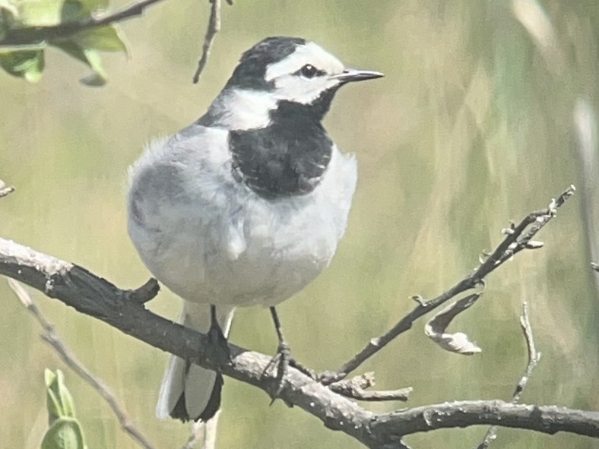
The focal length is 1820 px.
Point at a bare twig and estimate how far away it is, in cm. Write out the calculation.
Location: (470, 282)
Endpoints: (324, 383), (573, 193)
Span in the image = sqrt((573 - 324)^2 + (383 - 193)^2) = 313 px
True span ≈ 9.3 cm
Depth = focal length * true span / span in the image = 1820 * 9.3 / 313 = 54.1 cm
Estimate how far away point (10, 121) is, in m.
0.80
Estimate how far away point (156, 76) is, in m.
0.80
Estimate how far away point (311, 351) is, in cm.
79.3
